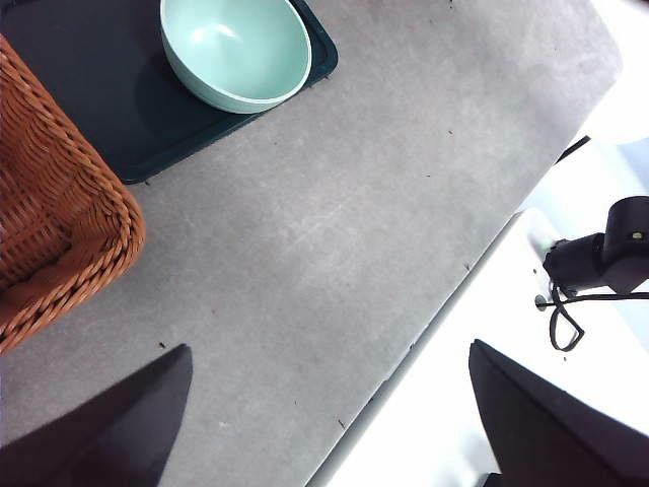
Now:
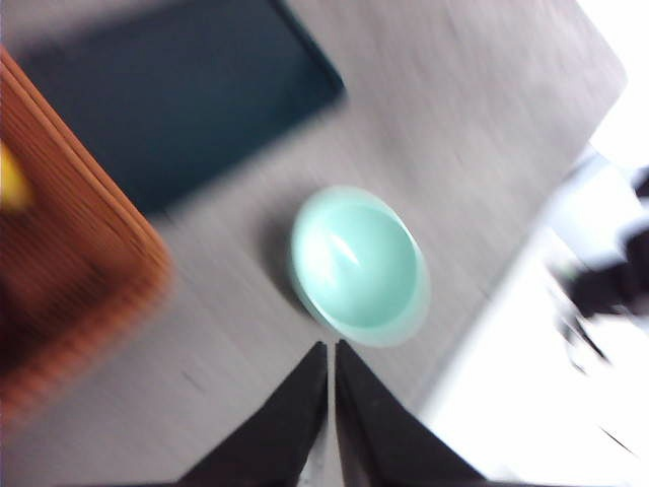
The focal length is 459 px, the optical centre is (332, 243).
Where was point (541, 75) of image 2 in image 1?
[538, 52]
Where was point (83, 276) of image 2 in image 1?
[49, 235]
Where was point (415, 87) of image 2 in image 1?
[410, 56]
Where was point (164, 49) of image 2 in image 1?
out of view
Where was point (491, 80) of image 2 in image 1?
[488, 54]
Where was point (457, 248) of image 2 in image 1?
[445, 225]
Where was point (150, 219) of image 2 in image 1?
[124, 178]
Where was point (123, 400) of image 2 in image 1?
[90, 367]
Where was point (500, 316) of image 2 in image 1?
[483, 296]
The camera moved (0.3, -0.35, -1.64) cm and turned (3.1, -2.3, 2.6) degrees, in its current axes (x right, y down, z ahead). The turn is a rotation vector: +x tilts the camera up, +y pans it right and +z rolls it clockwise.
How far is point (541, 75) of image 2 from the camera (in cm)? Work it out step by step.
In image 1: (538, 52)
Lens distortion: small
Corrected for the turn = (538, 52) rotated by (-3.1, 2.3, -2.6) degrees = (547, 68)
Parallax in y = 68 − 75 = -7 px, too small to triangulate
Depth ≈ 69.1 cm
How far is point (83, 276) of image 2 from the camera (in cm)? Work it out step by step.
In image 1: (49, 235)
Lens distortion: small
Corrected for the turn = (49, 235) rotated by (-3.1, 2.3, -2.6) degrees = (74, 272)
Parallax in x = 74 − 83 = -9 px, too small to triangulate
Depth ≈ 32.8 cm
